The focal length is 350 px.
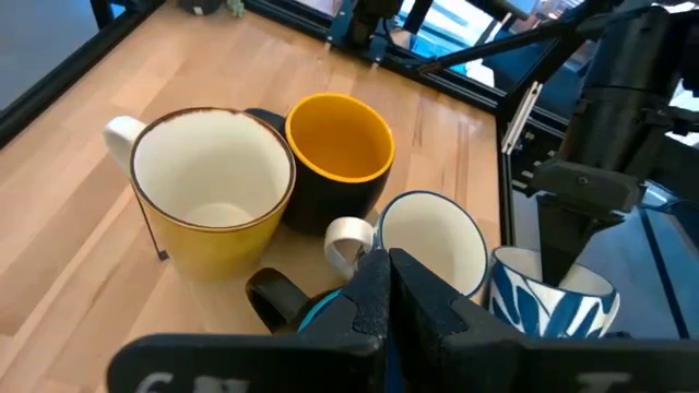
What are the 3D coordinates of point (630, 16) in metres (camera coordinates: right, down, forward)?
(0.202, -0.133, 0.255)

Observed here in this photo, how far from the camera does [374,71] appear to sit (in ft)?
2.474

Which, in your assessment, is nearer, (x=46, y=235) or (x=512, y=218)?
(x=46, y=235)

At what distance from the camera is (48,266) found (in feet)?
1.247

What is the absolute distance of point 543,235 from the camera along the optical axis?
0.969ft

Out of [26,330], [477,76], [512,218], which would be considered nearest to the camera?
[26,330]

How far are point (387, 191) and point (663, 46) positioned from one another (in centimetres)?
39.5

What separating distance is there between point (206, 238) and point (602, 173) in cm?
24.4

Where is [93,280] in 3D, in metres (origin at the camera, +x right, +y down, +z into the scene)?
(-0.287, 0.089, 0.388)

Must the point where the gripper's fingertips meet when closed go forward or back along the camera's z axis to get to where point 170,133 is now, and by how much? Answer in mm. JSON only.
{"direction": "forward", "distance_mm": 106}

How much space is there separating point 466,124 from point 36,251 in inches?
29.11

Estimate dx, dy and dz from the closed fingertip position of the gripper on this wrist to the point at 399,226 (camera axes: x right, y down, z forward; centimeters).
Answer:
(2.6, 0.2, 16.9)

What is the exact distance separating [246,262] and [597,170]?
246 mm

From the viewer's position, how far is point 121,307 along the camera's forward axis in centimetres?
38.3

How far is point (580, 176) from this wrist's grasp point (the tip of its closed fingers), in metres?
0.180

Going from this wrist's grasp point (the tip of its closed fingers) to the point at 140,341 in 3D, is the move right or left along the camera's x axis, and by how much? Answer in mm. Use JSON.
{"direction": "left", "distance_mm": 32}

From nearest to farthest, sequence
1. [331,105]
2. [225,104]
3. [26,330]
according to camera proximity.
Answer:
[331,105], [26,330], [225,104]

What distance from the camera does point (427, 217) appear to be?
288mm

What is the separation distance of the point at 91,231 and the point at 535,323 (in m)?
0.469

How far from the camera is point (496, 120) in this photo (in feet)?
2.656

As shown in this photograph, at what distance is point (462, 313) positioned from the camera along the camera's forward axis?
6.5 centimetres

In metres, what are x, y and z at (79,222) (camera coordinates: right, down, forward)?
(-0.323, 0.026, 0.413)

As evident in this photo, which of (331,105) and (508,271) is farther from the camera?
(331,105)

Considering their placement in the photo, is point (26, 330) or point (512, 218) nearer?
point (26, 330)

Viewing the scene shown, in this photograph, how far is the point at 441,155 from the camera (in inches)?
27.02

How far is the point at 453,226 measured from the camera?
0.943ft

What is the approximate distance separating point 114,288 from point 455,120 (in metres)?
0.668
